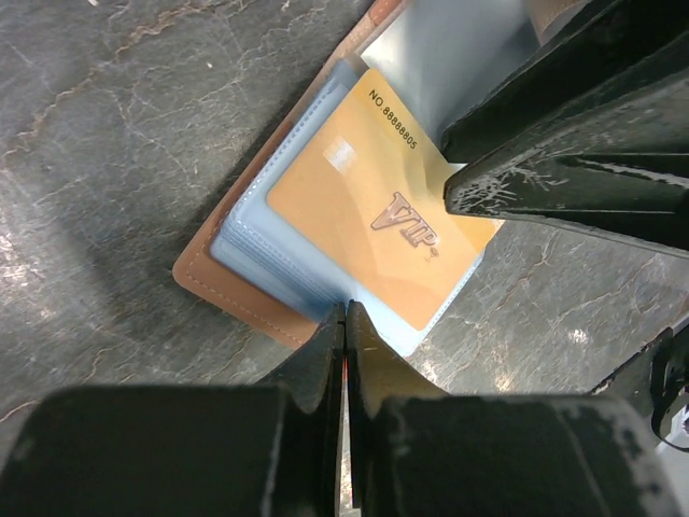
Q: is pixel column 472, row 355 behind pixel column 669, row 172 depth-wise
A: yes
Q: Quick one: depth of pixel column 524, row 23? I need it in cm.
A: 17.0 cm
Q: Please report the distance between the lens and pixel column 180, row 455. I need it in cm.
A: 3.0 cm
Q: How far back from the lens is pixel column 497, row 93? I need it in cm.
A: 13.8 cm
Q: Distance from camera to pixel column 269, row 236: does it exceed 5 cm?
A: yes
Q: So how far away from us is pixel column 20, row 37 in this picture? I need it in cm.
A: 9.6 cm
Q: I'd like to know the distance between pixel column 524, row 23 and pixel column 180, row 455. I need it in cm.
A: 19.6 cm
